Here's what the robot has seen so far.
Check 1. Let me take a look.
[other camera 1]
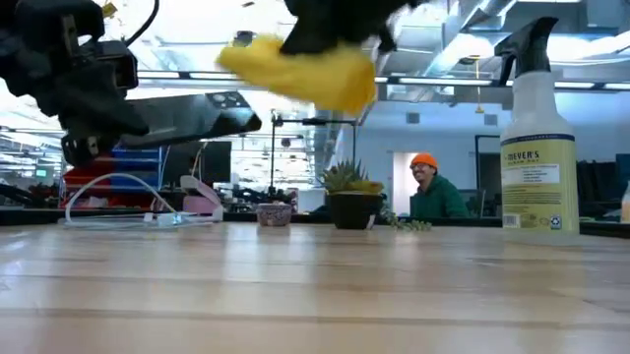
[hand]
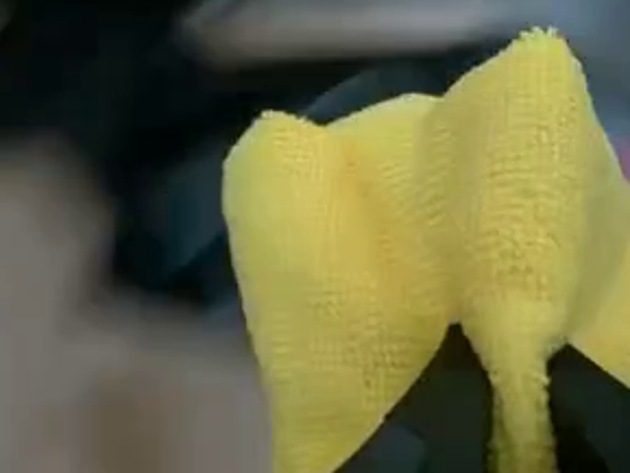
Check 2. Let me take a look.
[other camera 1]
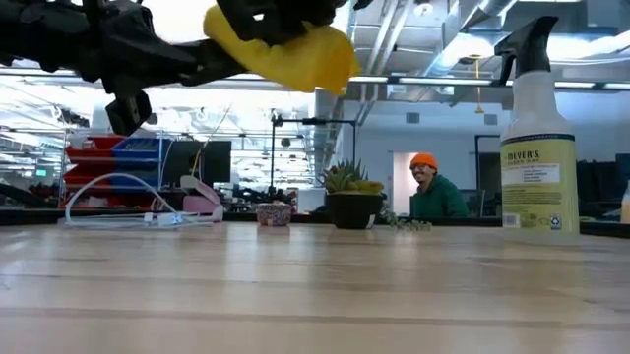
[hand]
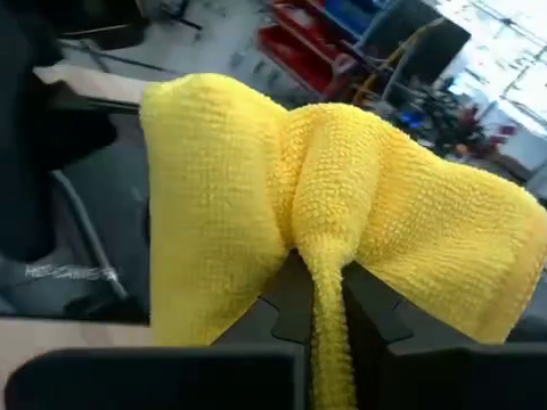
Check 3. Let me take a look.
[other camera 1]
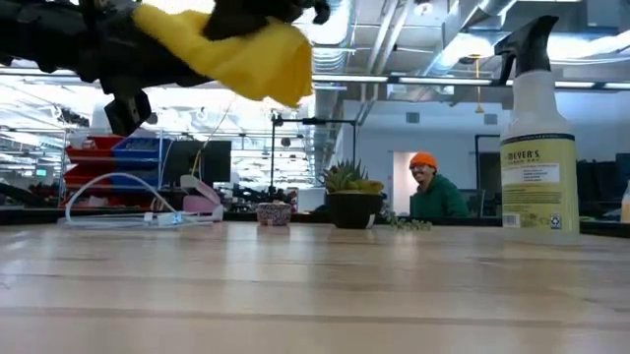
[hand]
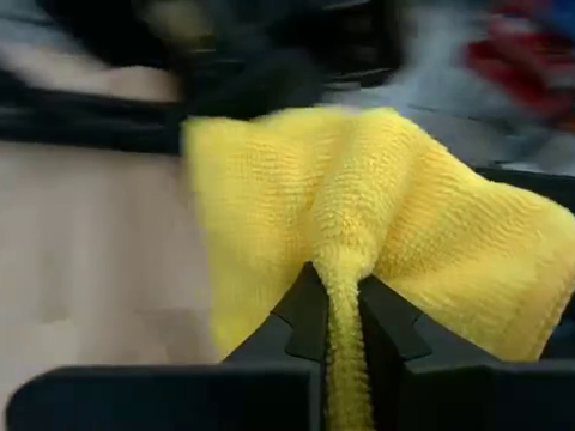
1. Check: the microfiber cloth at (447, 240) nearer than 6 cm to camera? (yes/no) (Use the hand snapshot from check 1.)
No
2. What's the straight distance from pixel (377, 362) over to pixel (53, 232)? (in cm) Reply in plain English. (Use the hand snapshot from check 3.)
A straight line from pixel (377, 362) to pixel (53, 232) would be 32.5 cm long.
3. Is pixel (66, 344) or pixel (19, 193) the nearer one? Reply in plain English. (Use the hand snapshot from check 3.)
The nearer to the camera, of pixel (66, 344) and pixel (19, 193), is pixel (66, 344).
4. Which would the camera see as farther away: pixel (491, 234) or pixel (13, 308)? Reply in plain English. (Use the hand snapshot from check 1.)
Given pixel (491, 234) and pixel (13, 308), the farther one from the lens is pixel (13, 308).
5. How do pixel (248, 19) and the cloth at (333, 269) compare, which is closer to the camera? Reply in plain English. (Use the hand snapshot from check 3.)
Between pixel (248, 19) and the cloth at (333, 269), the one that comes first in depth is the cloth at (333, 269).
